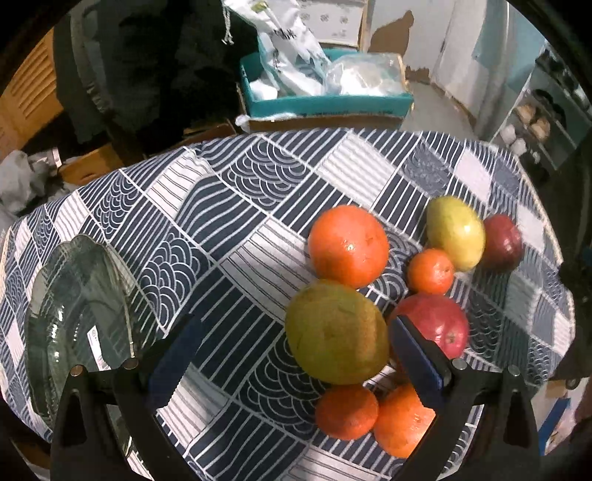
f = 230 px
Operator: distance the spot at pixel (236, 399) and the green-yellow mango seen at (337, 331)
Report lengths in cm.
Robot: 9.2 cm
Operator: How far does the camera sit from the green-yellow mango seen at (337, 331) (cm)?
Robot: 11.7 cm
Operator: What's the straight distance from the spot at pixel (211, 61) over to the spot at pixel (403, 144) (cm)?
Robot: 43.0 cm
Operator: What's the front-to-back distance from the spot at pixel (300, 281) to the spot at pixel (211, 61), relative to the camera (cm)?
Robot: 15.0 cm
Operator: Estimate the camera's range to the spot at pixel (272, 314). Report lengths in cm.
Robot: 17.5 cm
Operator: How far is the spot at pixel (236, 399) from where the picture was taken (cm)?
Robot: 13.4 cm
Operator: Determine whether the spot at pixel (403, 144) or the spot at pixel (278, 441) is closer to the camera.
Robot: the spot at pixel (278, 441)
Operator: Checking: how far is the spot at pixel (242, 141) from my camera right now (cm)?
Robot: 23.5 cm
